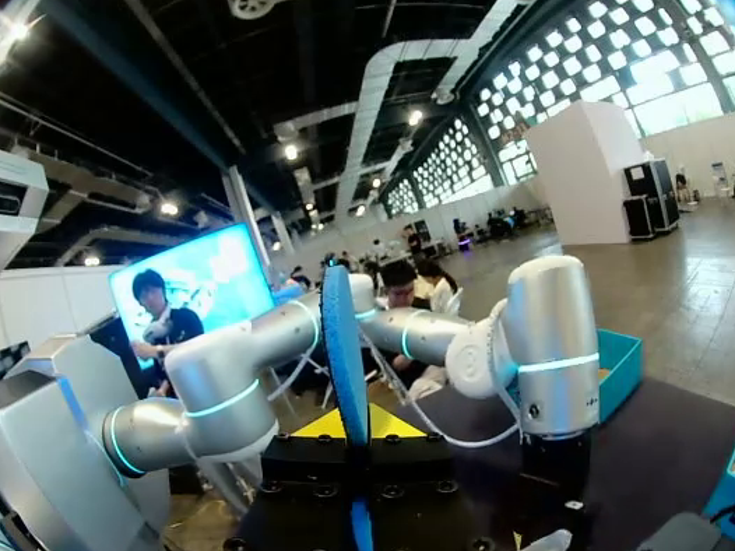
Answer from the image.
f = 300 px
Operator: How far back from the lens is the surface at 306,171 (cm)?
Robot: 781.2 centimetres
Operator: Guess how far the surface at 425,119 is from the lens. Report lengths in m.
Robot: 7.562 metres
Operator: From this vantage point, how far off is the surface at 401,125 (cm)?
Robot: 748.2 centimetres
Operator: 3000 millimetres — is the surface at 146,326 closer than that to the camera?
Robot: yes
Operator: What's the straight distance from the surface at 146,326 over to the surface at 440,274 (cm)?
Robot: 223.6 centimetres
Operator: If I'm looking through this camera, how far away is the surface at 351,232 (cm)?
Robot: 779.2 centimetres
